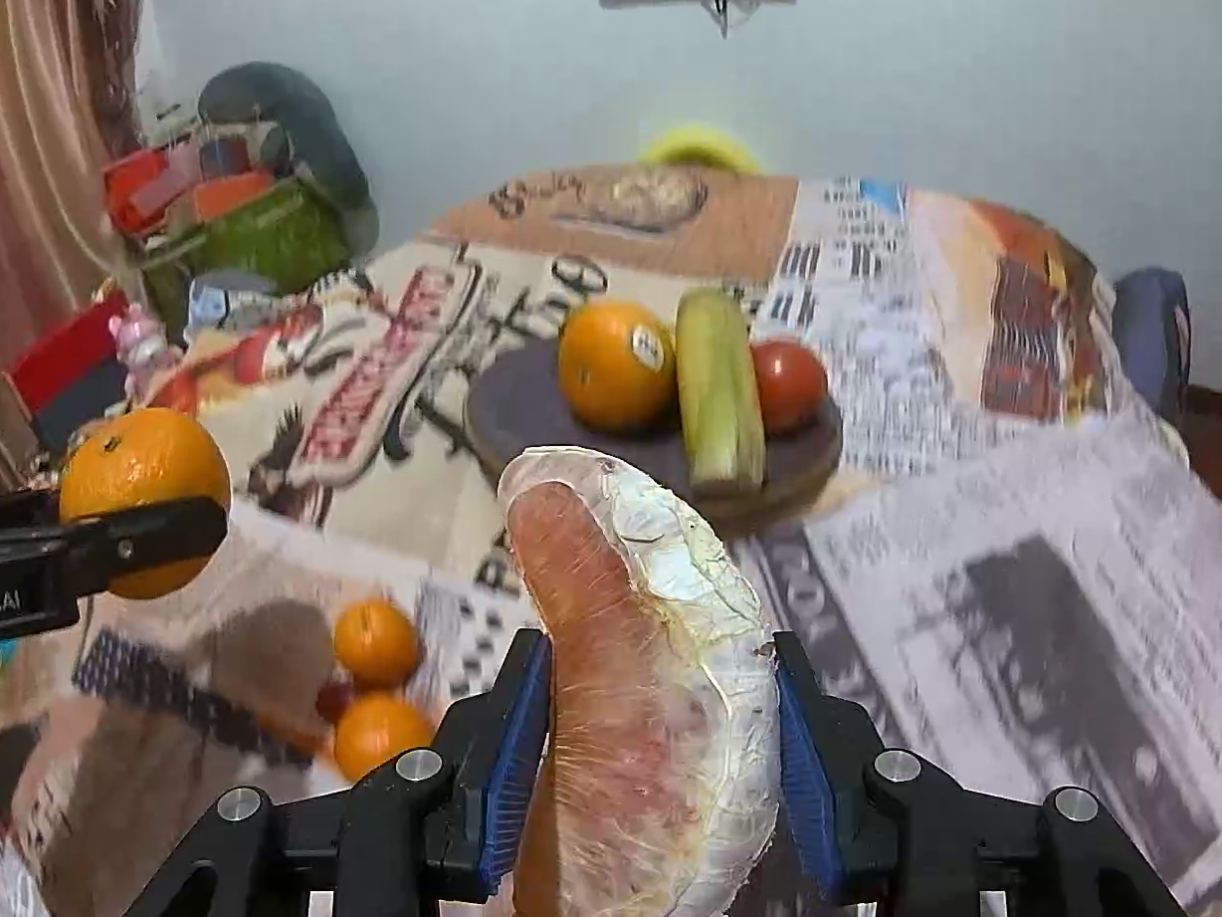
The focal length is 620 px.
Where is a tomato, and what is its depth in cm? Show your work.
Pixel: (793, 381)
Opposite edges: (786, 341), (798, 427)
Size in pixels = √((798 - 786)² + (427 - 341)²) = 87 px
Actual size ≈ 4.3 cm
Depth = focal length × actual size / size in pixels = 620 × 4.3 / 87 = 30.6 cm
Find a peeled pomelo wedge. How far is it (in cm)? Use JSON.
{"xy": [655, 804], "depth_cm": 9.8}
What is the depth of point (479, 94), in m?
1.171
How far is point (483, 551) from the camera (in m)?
0.266
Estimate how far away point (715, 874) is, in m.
0.091
